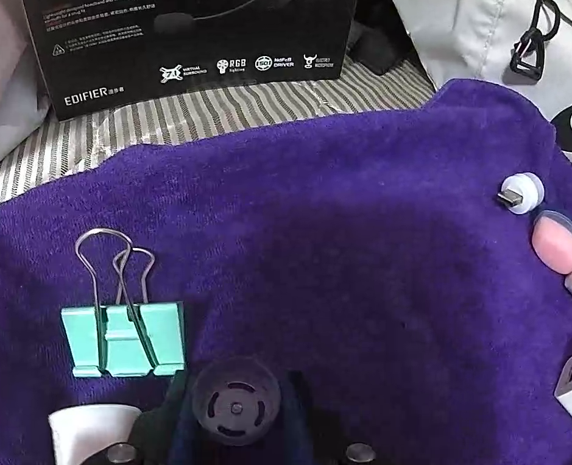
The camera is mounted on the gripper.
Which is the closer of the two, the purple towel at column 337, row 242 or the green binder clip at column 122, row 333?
the green binder clip
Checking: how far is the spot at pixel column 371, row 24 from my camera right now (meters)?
about 0.313 m
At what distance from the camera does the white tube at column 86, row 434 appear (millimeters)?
about 80 mm
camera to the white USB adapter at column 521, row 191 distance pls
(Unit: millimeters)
about 190 mm
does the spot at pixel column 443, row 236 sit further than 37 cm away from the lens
nope
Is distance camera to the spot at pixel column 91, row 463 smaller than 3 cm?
nope
